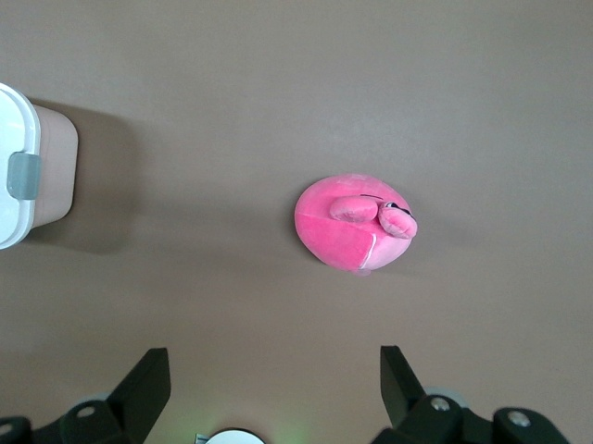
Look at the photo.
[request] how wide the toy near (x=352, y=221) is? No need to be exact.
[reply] 17 cm
